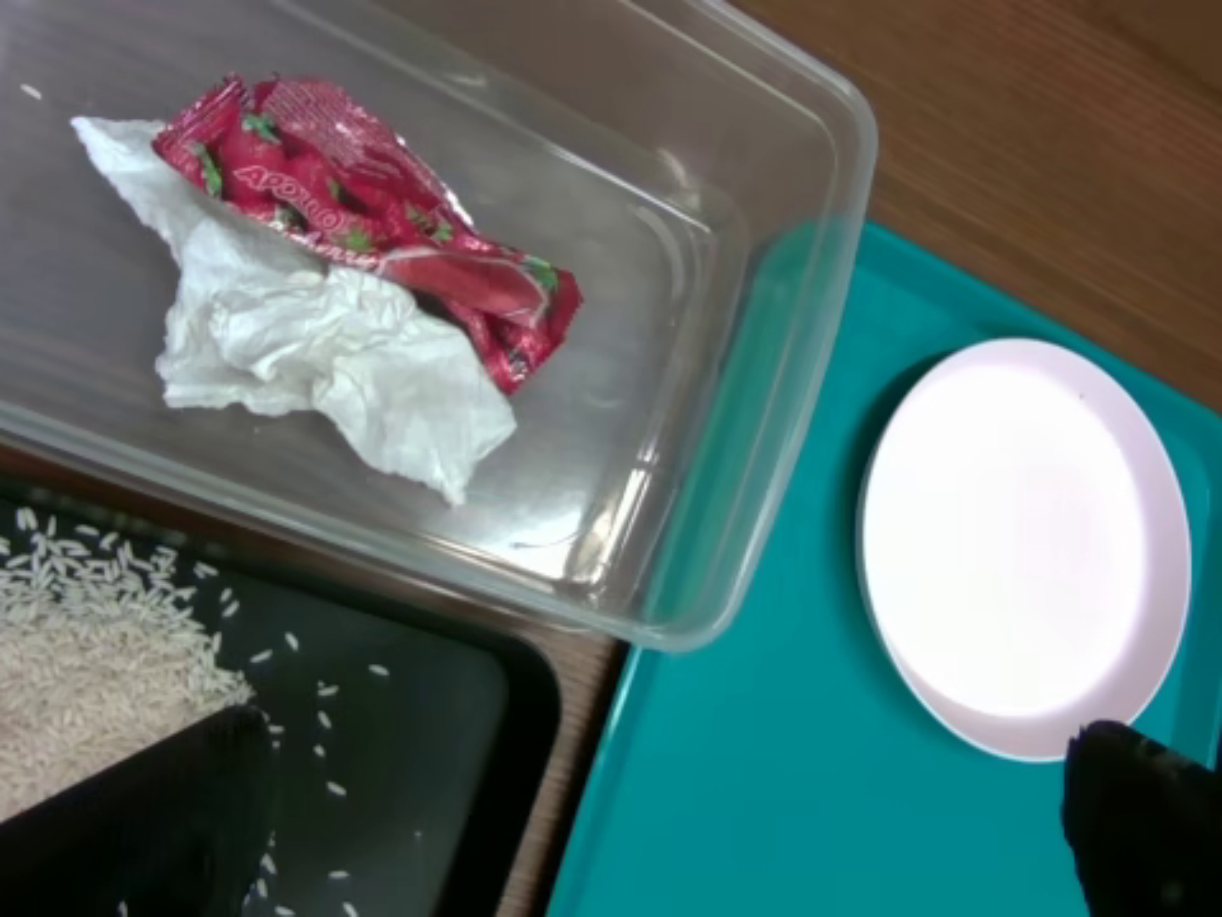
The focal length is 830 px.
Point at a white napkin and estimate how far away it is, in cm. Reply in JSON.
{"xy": [301, 334], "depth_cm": 25.7}
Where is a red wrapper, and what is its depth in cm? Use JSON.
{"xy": [273, 143], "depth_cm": 25.1}
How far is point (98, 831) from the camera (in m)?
0.07
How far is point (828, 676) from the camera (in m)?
0.35
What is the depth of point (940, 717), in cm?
34.4
